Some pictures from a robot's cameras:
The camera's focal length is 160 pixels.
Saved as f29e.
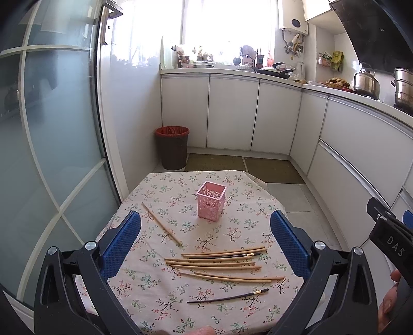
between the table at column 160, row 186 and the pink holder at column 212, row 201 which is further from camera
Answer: The table.
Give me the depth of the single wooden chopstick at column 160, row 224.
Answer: 476 mm.
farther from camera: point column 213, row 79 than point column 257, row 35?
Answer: No.
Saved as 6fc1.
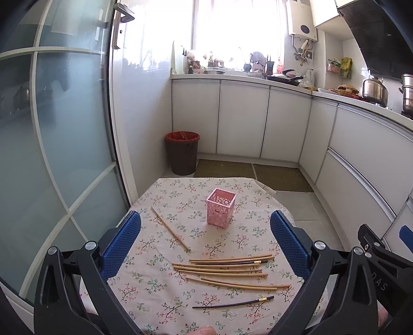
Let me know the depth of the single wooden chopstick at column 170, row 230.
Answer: 477 mm.
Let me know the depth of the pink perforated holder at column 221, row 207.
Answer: 456 mm.
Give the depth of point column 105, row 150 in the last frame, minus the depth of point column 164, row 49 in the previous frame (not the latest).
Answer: -571 mm.
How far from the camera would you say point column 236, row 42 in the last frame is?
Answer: 1427 mm.
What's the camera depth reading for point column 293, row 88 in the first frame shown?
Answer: 1087 mm.
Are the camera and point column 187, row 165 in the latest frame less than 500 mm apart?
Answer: No.
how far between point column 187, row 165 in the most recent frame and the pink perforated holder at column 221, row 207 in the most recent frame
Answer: 816 mm.
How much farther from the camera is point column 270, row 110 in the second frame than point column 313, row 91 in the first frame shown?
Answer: 271 mm.
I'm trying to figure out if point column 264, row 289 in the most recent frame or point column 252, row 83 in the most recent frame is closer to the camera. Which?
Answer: Point column 264, row 289 in the most recent frame.
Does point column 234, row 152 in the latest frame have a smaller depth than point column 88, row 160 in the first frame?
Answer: No.
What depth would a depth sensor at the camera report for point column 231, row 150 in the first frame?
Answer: 1456 mm.
